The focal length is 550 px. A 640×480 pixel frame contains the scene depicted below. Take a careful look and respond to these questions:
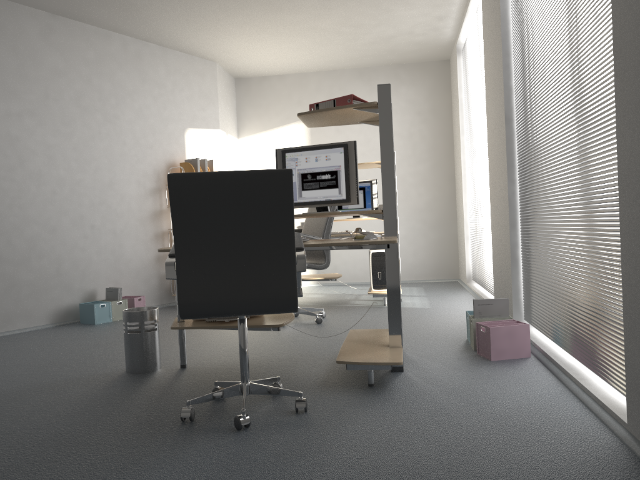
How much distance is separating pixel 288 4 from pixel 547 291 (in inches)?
146

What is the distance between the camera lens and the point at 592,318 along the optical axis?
2497mm

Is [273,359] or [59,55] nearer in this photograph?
[273,359]

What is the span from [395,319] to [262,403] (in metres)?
0.87

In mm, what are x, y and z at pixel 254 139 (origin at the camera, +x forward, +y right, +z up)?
(7878, -937, 1435)

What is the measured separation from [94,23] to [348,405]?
194 inches

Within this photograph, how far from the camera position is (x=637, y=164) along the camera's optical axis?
180 centimetres

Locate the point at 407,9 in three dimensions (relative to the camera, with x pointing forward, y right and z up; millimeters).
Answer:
(5641, 894, 2350)

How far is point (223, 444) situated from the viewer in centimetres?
211

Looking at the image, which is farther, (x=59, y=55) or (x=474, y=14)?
(x=474, y=14)

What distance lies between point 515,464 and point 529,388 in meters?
0.87

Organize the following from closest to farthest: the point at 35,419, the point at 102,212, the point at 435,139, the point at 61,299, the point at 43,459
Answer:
the point at 43,459, the point at 35,419, the point at 61,299, the point at 102,212, the point at 435,139

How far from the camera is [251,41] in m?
6.38

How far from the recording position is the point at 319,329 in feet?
14.5

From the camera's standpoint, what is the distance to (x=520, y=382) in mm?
2723

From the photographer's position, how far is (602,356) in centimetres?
239

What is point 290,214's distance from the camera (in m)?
2.23

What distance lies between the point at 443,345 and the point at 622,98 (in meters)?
2.09

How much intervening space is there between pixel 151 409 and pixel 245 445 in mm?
712

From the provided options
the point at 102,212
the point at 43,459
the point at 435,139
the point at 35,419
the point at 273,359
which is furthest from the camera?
the point at 435,139

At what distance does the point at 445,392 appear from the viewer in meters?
2.62

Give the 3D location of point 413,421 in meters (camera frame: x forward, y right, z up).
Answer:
(2.25, 0.38, -0.74)

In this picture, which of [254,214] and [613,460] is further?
[254,214]
